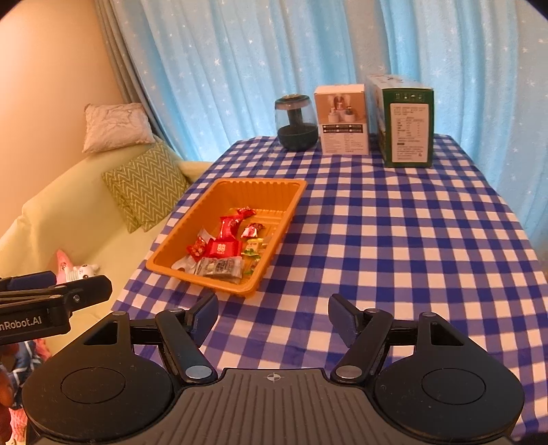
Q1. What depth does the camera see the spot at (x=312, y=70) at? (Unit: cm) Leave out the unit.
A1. 80.0

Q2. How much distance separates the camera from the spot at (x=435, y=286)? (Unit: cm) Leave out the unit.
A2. 32.1

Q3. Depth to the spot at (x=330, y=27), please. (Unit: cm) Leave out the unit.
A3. 68.3

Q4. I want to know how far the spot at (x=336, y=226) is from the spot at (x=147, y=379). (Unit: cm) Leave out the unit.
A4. 44.4

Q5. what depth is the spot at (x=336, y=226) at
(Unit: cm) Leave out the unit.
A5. 46.6

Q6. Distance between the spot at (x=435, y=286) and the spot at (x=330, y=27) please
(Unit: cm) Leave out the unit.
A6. 90.9

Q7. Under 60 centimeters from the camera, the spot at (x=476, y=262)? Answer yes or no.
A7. Yes.

